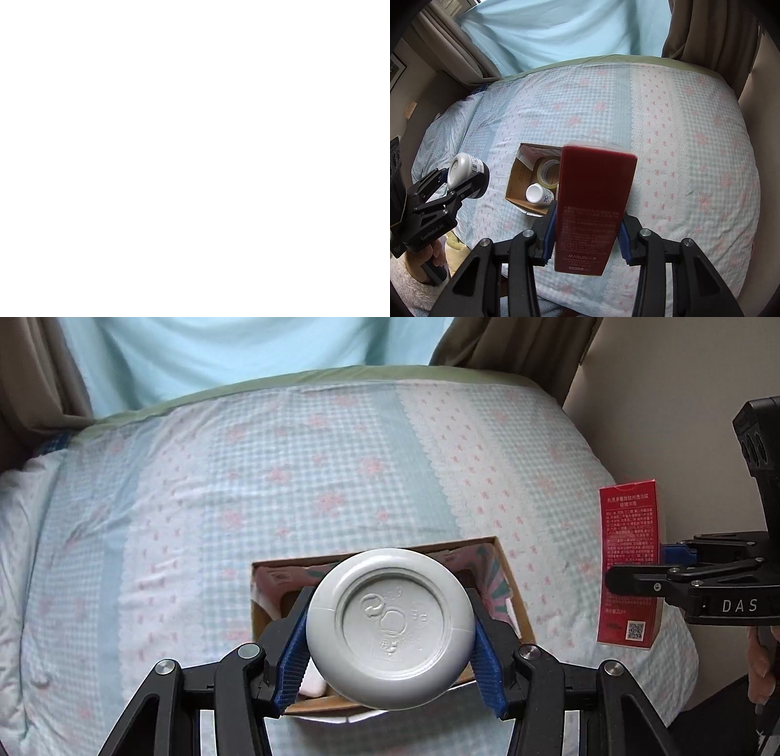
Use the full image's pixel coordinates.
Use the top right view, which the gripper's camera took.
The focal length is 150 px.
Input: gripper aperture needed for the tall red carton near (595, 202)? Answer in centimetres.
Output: That'd be about 3.8 centimetres.
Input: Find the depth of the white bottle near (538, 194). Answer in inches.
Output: Roughly 13.5 inches from the viewpoint.
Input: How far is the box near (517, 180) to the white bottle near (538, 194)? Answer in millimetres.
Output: About 121 millimetres, straight-line.
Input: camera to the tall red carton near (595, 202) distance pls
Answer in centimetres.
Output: That's 8.0 centimetres.
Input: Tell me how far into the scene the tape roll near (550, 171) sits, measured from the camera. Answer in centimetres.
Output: It's about 47.2 centimetres away.
